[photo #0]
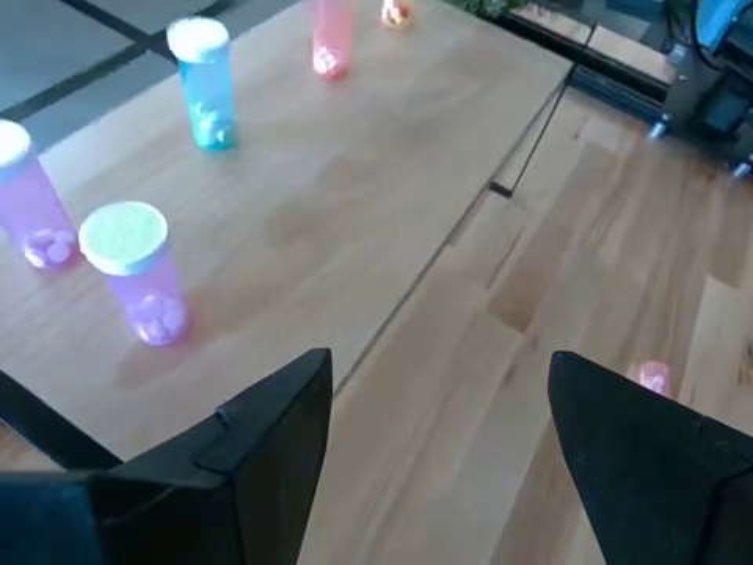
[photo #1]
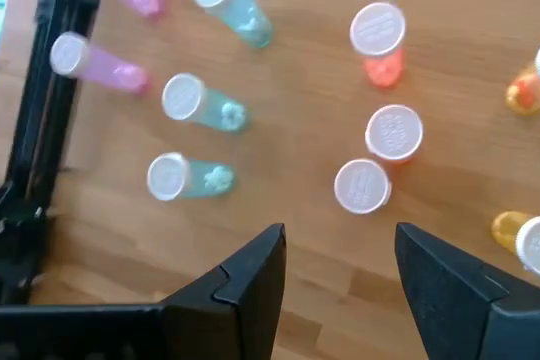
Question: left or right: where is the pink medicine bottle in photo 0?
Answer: Left.

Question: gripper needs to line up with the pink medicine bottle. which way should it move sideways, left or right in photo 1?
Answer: Right.

